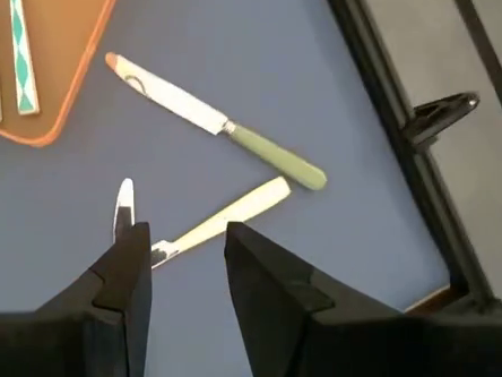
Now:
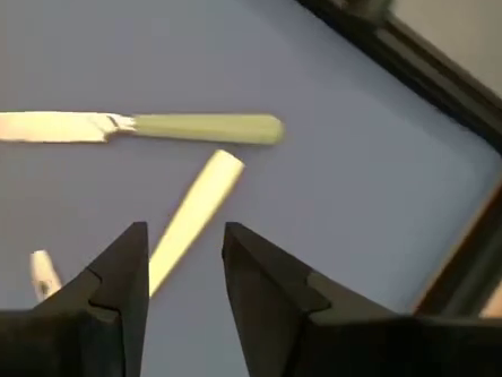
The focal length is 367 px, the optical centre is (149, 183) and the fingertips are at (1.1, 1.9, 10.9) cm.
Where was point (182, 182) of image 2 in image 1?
[240, 188]
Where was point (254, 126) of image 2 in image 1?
[308, 173]
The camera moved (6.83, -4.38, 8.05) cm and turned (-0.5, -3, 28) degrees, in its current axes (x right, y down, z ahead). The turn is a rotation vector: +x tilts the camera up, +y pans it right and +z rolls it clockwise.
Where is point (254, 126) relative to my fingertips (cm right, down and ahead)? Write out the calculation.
Match in image 1: (308, 173)
Lens distortion: small
Without the rotation = (308, 173) rotated by (0.5, 3, -28) degrees = (306, 90)
Parallax in x = 306 - 254 = 52 px
Pixels from centre = 306 - 149 = 157 px
Depth = (focal length · move right - pixels from centre · move ahead) / parallax = (367 · 6.83 - 157 · 8.05) / 52 = (2506.61 - 1263.85) / 52 = 1242.76 / 52 = 23.9 cm
Right of the camera = (x - centre x) · depth / focal length = (254 - 149) · 23.9 / 367 = 6.8 cm
Down from the camera = (y - centre y) · depth / focal length = (126 - 183) · 23.9 / 367 = -3.7 cm
Offset = (right, down, depth) - fingertips = (6.8, -3.7, 23.9) - (1.1, 1.9, 10.9) = (5.7, -5.6, 13.0) cm
Between the fingers? no
